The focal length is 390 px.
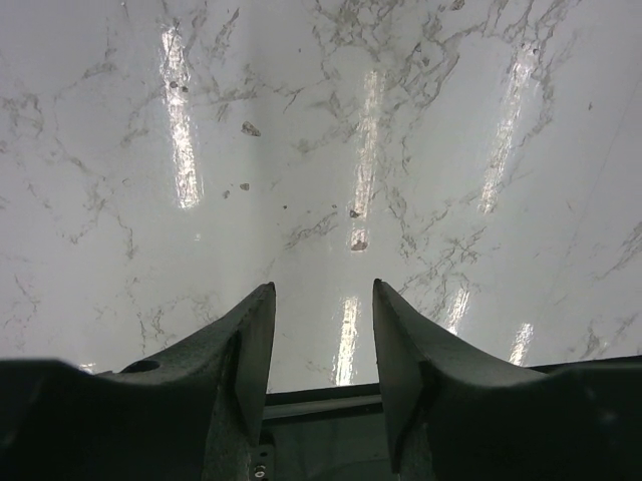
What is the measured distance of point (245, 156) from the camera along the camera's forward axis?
22.3 centimetres

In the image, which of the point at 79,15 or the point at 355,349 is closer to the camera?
the point at 79,15

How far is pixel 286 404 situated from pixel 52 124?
26.4 cm

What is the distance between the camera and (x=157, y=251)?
0.797ft

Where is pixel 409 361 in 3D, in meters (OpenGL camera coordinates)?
(0.018, -0.026, -0.086)

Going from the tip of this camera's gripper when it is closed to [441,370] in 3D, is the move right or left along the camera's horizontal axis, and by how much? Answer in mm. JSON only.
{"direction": "right", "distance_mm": 23}

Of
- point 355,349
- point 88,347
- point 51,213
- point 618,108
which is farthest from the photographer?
point 355,349

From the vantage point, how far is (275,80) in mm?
206

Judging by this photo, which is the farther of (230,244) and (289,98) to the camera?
(230,244)

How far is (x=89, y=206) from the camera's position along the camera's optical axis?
22.2 cm

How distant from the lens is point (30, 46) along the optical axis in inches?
7.10

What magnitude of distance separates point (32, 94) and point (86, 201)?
0.192 ft

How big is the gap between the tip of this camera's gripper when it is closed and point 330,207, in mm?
108

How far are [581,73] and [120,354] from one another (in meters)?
0.353

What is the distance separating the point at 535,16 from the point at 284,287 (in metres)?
0.219

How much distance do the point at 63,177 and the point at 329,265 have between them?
165 mm

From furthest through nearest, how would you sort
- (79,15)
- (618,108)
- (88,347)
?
1. (88,347)
2. (618,108)
3. (79,15)

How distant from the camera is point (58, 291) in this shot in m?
0.245

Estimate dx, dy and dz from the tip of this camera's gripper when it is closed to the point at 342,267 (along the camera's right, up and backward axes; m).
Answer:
(0.013, 0.001, -0.124)

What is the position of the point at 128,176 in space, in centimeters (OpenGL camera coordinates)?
(-11.0, 3.6, -21.8)

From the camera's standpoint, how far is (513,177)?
261 mm

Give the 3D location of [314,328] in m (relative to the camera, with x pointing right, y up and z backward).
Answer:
(-0.009, -0.065, -0.297)

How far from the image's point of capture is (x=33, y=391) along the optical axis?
33 mm

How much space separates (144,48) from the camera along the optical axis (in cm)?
18.8

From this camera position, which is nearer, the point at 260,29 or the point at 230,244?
the point at 260,29

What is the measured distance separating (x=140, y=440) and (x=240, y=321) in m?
0.053

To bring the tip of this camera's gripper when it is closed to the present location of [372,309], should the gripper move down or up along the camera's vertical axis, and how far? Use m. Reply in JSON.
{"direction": "down", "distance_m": 0.032}
